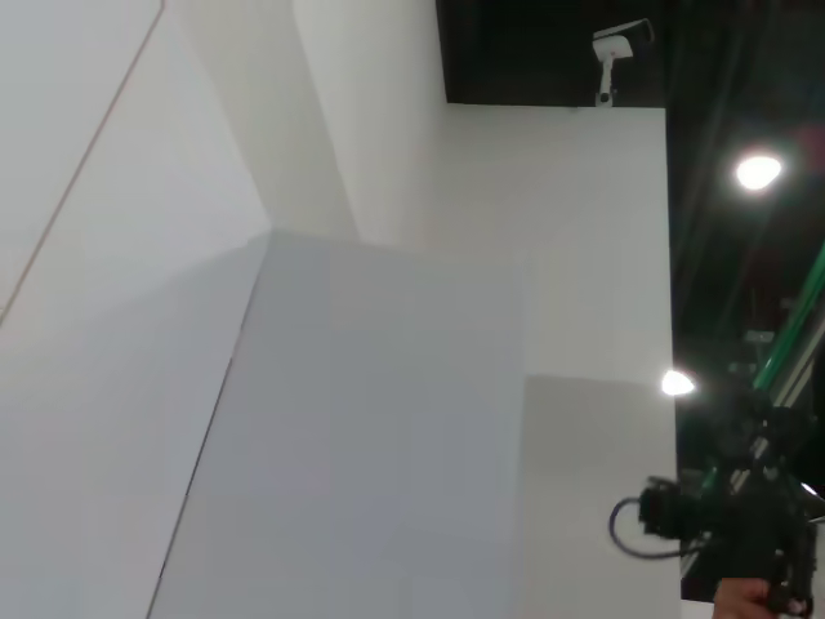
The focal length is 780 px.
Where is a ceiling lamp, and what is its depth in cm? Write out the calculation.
Position in the image: (759, 169)
Endpoints: (741, 186), (774, 154)
Span in the image = √((774 − 741)² + (186 − 154)²) = 46 px
Real span ≈ 20.3 cm
Distance from the camera = focal length × real span ÷ span in the image = 780 × 20.3 ÷ 46 = 344.2 cm
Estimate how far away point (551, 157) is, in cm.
261.4
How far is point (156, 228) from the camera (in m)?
0.839
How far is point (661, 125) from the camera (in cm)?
269.8
